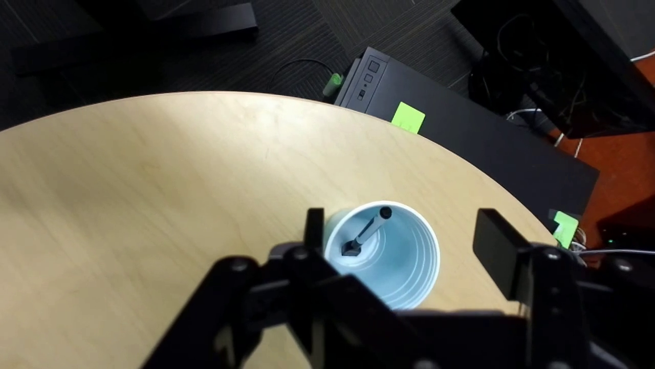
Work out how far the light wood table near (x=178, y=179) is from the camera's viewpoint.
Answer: 15.0 inches.
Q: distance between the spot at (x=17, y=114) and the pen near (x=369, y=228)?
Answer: 43.7 inches.
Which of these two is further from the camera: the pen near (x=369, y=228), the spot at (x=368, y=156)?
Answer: The spot at (x=368, y=156).
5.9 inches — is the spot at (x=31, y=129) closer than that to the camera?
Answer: No.
